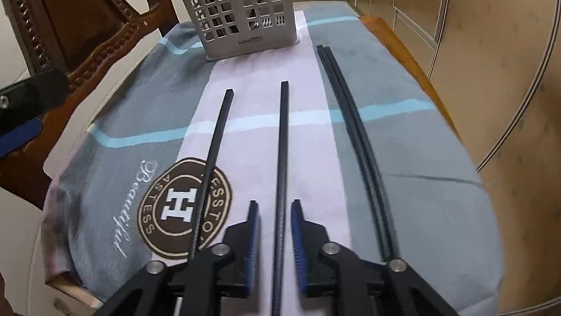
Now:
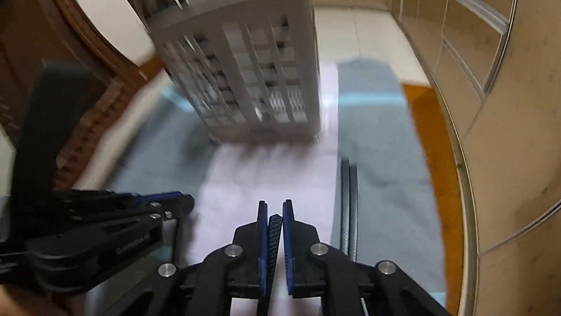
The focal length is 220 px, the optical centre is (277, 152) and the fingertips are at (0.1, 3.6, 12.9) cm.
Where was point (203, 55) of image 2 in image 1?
out of view
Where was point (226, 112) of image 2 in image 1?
[224, 26]
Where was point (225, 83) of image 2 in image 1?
[226, 2]
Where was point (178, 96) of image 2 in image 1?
[172, 44]
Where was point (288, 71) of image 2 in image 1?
out of view
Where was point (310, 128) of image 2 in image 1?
[289, 32]
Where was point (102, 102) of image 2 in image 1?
[114, 38]
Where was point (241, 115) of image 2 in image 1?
[235, 28]
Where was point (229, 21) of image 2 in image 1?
out of view
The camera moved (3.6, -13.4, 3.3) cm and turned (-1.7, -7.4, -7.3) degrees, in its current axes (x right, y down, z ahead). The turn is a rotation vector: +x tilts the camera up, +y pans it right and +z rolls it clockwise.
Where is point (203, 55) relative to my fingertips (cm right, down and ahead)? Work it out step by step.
Match in image 1: out of view, so can't triangulate
Depth ≈ 16.3 cm
Right of the camera ≈ -6.1 cm
Down from the camera ≈ -8.1 cm
Offset = (right, down, depth) - fingertips = (-6.1, -8.1, 16.3) - (0.1, 3.6, 12.9) = (-6.2, -11.7, 3.4) cm
Would closing now pinch that exact spot? no
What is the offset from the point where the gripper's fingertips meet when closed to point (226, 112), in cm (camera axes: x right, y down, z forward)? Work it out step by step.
Match in image 1: (224, 26)
Lens distortion: too large to triangulate
Depth ≈ 21.7 cm
Right of the camera = (x - centre x) × depth / focal length = (226 - 277) × 21.7 / 220 = -5.0 cm
Down from the camera = (y - centre y) × depth / focal length = (112 - 152) × 21.7 / 220 = -3.9 cm
Offset = (right, down, depth) - fingertips = (-5.0, -3.9, 21.7) - (0.1, 3.6, 12.9) = (-5.1, -7.5, 8.8) cm
Would closing now pinch that exact spot? no
